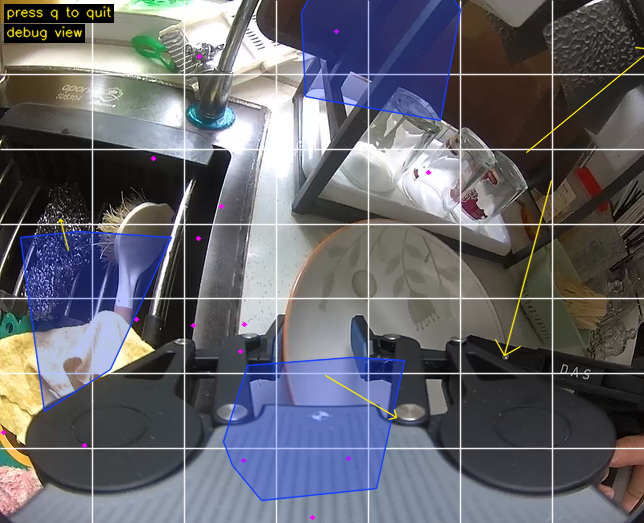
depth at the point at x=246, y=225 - 202mm
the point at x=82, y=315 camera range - 188mm
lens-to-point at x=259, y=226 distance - 207mm
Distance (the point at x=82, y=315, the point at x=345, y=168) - 260mm
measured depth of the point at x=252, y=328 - 171mm
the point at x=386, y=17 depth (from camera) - 161mm
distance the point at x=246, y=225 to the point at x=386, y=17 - 181mm
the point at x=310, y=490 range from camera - 39mm
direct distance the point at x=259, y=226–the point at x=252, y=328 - 72mm
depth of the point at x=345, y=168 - 255mm
